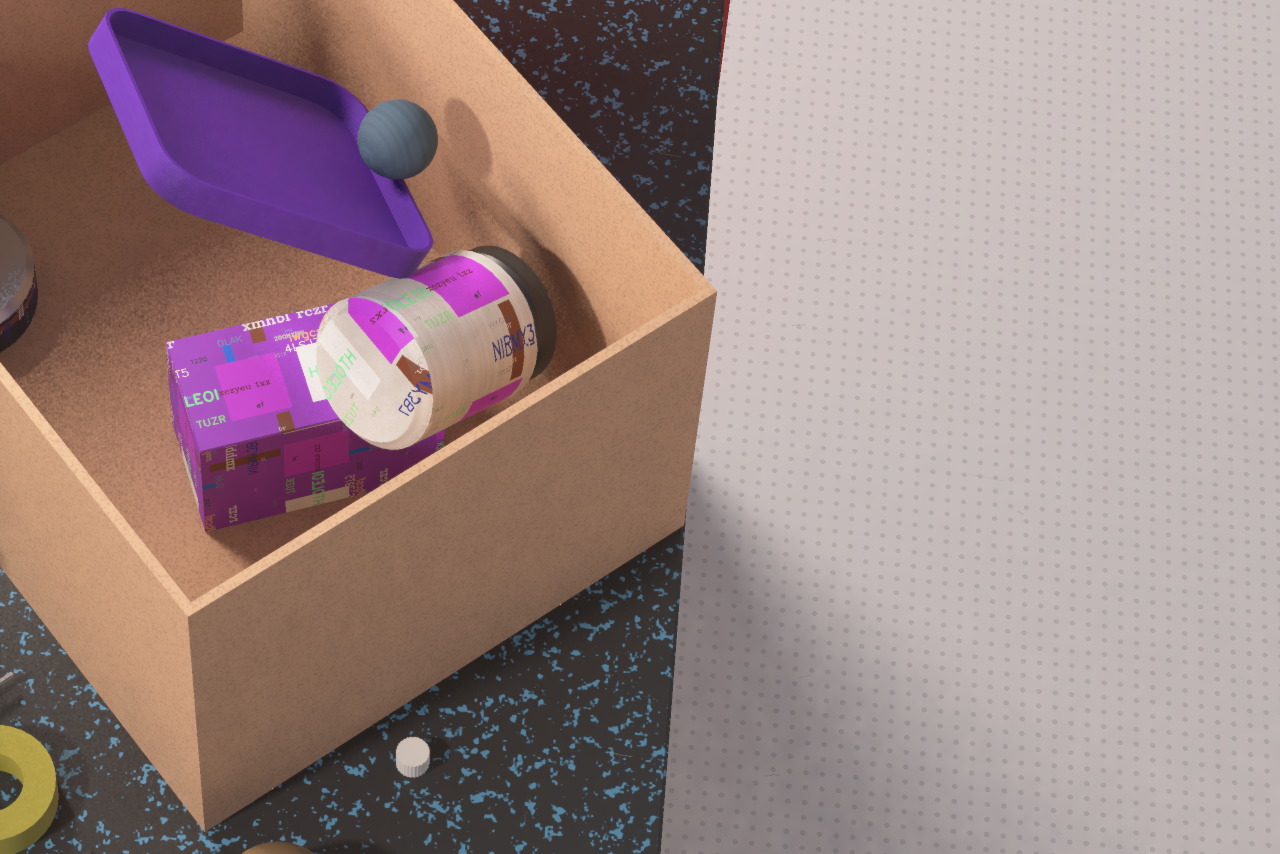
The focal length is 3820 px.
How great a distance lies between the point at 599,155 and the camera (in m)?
2.109

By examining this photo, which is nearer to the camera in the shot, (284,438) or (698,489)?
(284,438)

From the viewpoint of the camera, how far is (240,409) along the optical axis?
191.1cm

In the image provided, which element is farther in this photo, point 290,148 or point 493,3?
point 493,3

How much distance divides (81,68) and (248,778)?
1.404 ft

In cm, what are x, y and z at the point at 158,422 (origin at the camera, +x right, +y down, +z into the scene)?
(-25.2, -0.2, 199.7)

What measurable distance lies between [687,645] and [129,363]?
34.30 inches

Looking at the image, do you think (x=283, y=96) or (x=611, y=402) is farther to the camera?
(x=283, y=96)

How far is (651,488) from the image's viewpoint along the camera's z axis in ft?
6.313

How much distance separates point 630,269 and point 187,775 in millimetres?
326

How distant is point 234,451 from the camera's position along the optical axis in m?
1.906

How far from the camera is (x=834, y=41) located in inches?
122.43

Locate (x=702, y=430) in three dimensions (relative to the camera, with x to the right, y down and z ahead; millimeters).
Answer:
(48, 3, 2906)

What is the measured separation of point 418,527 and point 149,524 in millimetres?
238

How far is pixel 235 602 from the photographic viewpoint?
1.713 meters

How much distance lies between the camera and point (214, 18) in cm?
210.7

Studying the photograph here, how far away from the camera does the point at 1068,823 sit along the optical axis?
2.751 m
